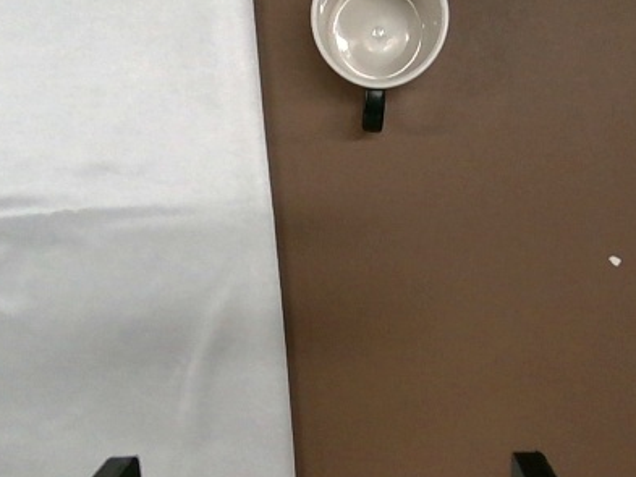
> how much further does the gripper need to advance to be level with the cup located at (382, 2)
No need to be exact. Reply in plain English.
The approach depth from the fingertips to the cup located at (382, 2) is about 15in.
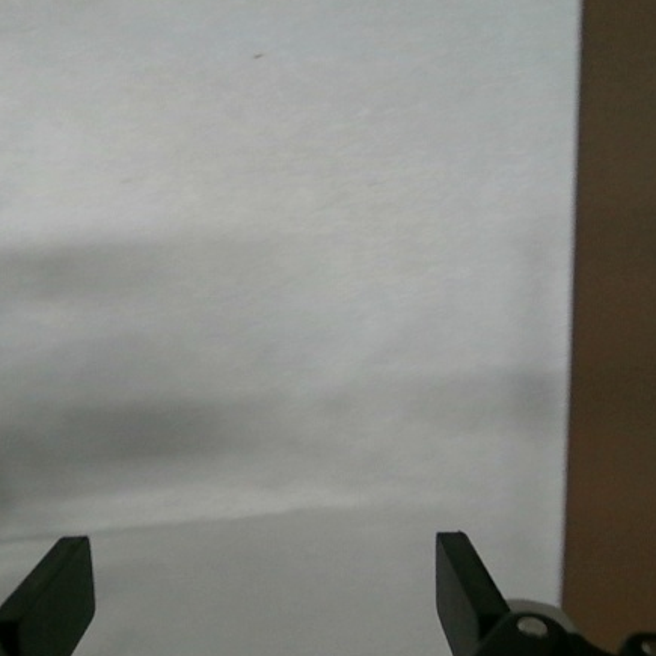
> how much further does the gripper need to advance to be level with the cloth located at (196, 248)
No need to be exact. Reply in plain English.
The approach depth from the fingertips to the cloth located at (196, 248) is about 6in.
